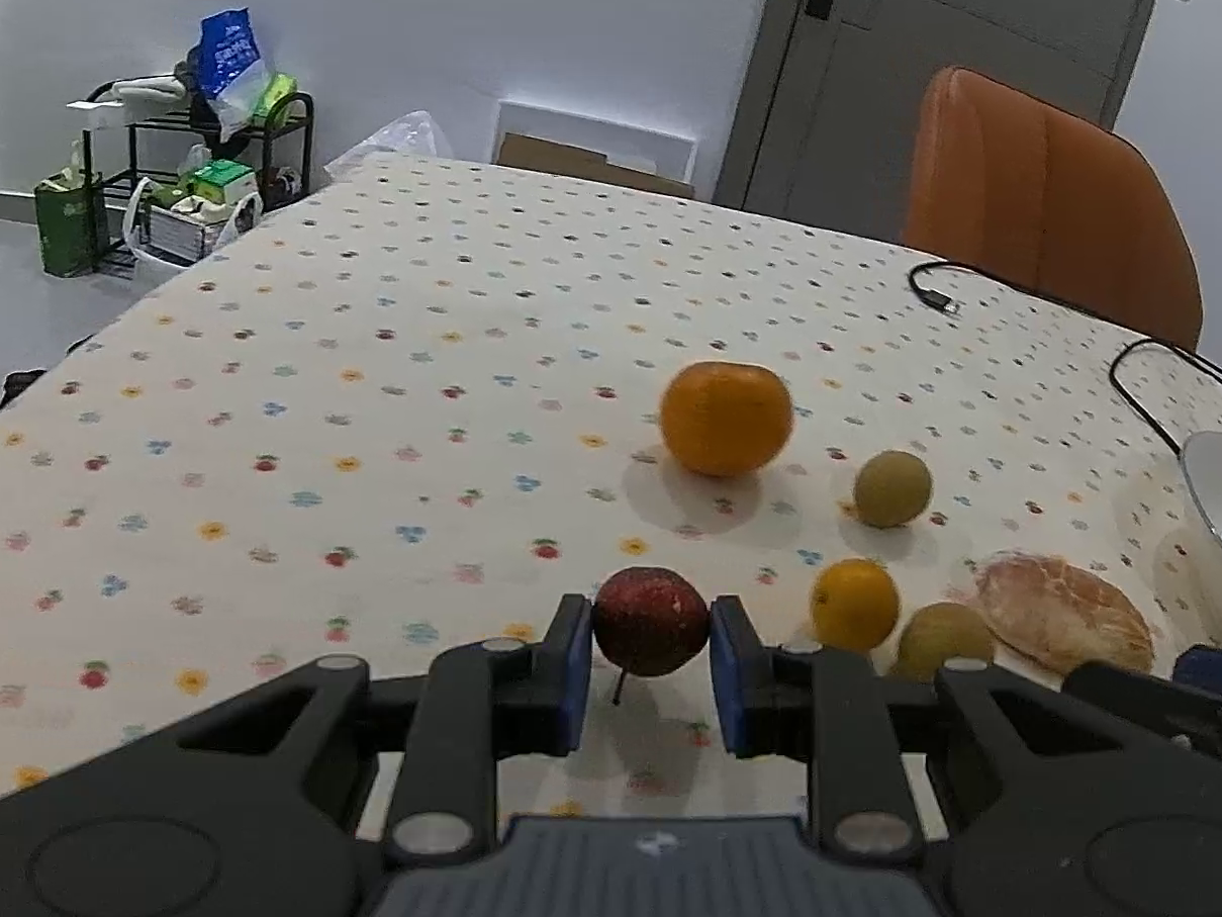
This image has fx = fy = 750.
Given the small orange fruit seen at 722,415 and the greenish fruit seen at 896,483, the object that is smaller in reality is the greenish fruit.
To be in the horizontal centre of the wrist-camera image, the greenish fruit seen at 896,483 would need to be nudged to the left.
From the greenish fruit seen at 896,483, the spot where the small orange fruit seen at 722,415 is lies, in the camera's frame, 2 inches left, 1 inch up and 0 inches back.
